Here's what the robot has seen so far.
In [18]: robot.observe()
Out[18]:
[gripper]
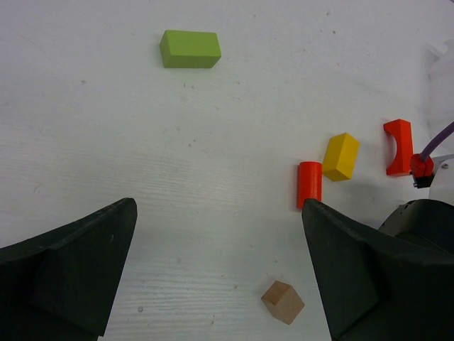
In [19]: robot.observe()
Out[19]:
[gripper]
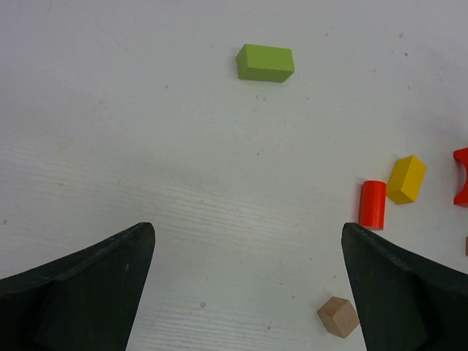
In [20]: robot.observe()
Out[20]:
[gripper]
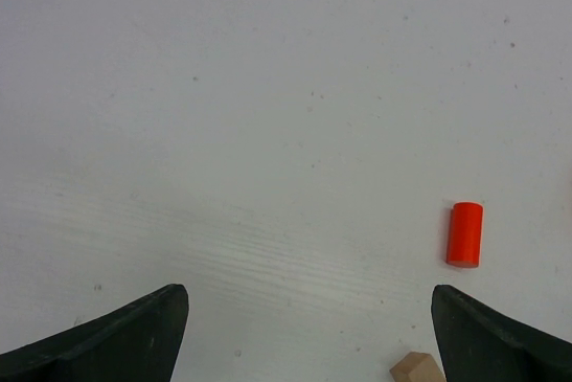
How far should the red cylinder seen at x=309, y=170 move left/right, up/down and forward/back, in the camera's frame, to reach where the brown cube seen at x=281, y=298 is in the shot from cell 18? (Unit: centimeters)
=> 3.8 centimetres to the left, 11.3 centimetres down and 4.7 centimetres back
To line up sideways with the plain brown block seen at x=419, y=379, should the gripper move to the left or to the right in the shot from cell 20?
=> right
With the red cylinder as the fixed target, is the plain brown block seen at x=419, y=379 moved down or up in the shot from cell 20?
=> up
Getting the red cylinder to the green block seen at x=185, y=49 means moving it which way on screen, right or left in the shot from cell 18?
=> left
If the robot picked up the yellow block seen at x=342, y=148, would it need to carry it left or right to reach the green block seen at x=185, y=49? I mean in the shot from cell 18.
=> left
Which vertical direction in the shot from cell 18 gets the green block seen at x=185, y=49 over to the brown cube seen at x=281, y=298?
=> down
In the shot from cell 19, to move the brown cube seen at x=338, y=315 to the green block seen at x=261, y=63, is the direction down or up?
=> up
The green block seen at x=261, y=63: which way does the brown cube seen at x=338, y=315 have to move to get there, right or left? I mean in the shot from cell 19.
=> left
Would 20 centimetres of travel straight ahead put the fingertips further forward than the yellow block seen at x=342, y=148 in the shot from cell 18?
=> yes
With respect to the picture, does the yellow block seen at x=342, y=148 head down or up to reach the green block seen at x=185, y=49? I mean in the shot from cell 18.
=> up
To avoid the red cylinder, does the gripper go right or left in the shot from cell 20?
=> left
